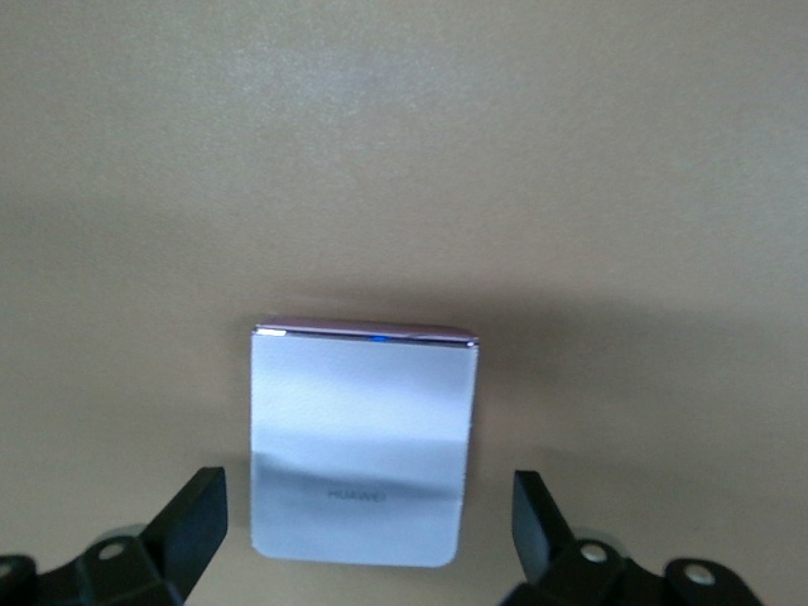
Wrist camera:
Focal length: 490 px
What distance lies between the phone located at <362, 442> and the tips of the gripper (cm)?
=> 1.5 cm.
